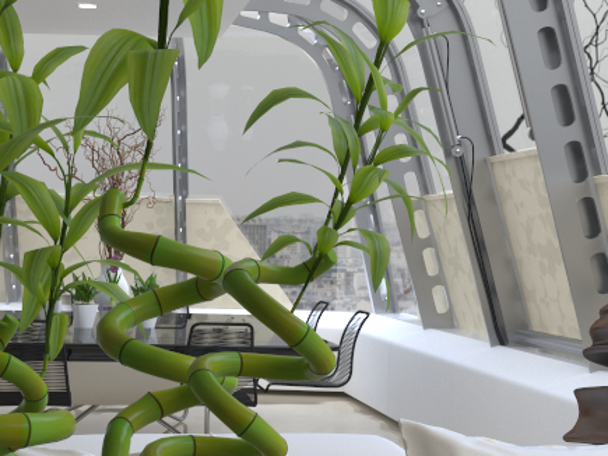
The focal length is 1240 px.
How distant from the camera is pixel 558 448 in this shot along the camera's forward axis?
2776 millimetres

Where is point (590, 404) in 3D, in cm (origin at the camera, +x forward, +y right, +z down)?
(404, 95, 58)

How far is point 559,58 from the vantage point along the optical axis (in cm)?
642

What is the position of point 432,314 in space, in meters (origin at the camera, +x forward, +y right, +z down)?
(9.40, 0.98, 0.66)

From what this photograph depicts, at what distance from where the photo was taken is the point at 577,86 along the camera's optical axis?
20.8 ft

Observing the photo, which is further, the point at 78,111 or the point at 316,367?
the point at 78,111

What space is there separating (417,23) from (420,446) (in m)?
5.43

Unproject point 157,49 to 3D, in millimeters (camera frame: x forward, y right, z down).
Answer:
(868, -101, -122)

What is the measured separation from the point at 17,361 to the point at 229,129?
33.2 feet

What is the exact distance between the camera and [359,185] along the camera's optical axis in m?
0.75

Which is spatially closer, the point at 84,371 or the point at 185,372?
the point at 185,372

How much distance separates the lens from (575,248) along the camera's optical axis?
635cm

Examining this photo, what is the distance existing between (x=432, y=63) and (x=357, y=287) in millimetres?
4014

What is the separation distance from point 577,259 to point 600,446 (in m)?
3.64

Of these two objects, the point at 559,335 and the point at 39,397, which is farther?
the point at 559,335

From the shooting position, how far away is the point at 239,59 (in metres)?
10.8

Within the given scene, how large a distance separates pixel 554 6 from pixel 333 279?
5375mm

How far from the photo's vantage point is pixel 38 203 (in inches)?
40.6

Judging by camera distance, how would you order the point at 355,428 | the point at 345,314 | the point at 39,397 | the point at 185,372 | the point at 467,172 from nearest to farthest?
the point at 185,372, the point at 39,397, the point at 467,172, the point at 355,428, the point at 345,314

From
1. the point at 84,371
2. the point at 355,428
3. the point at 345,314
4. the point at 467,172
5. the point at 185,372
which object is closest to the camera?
the point at 185,372

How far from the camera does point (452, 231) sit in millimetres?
8897

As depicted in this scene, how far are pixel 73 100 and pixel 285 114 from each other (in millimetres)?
1877

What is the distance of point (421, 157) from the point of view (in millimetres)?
9334
